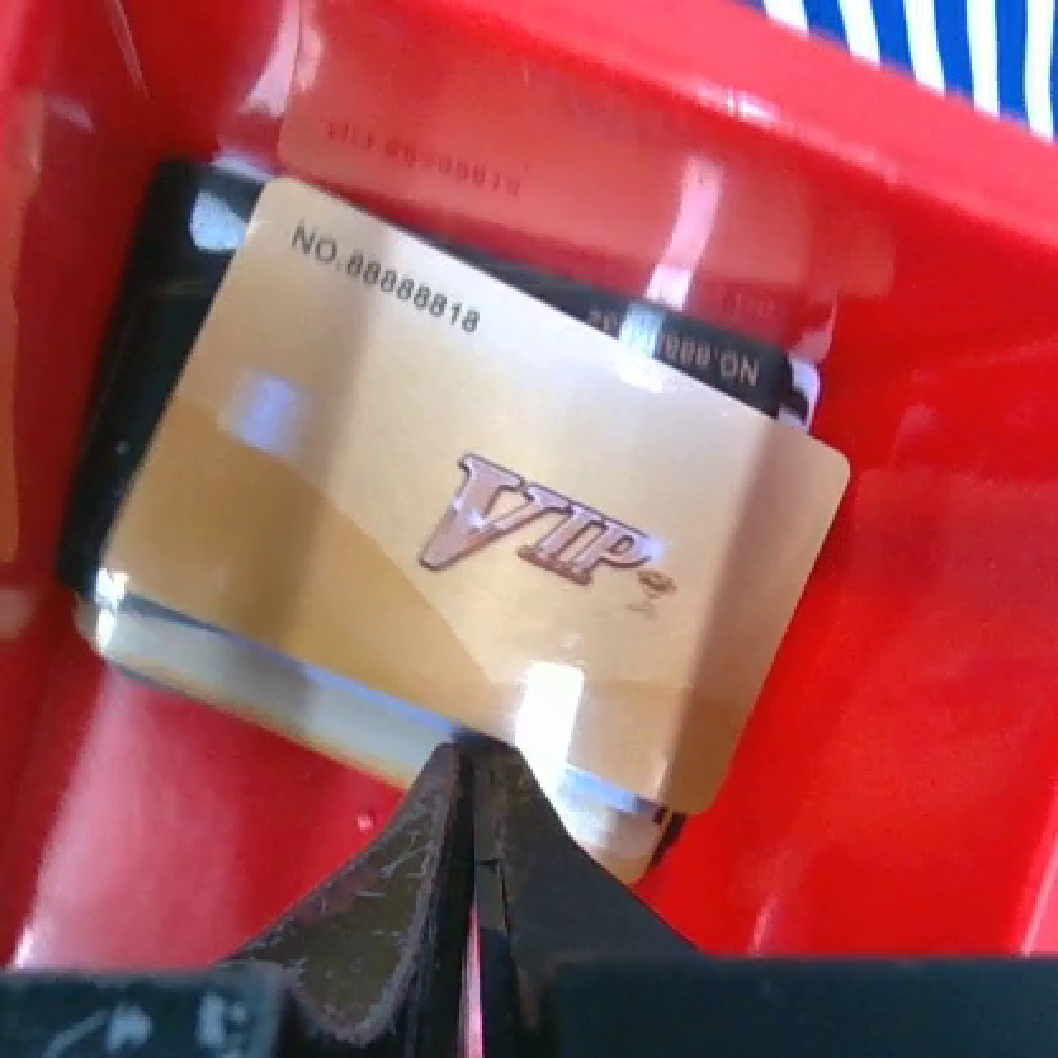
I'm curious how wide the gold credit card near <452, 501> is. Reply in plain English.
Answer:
The real width of the gold credit card near <452, 501> is roughly 0.054 m.
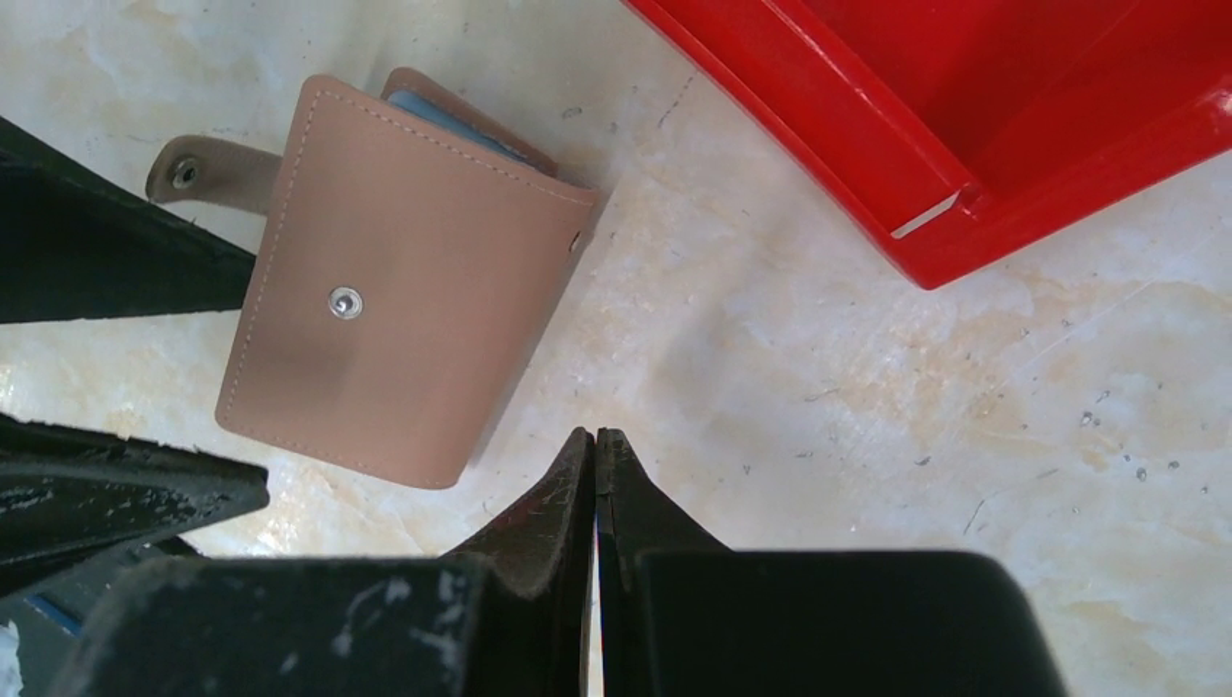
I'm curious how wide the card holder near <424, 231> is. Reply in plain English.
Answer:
The real width of the card holder near <424, 231> is roughly 0.076 m.
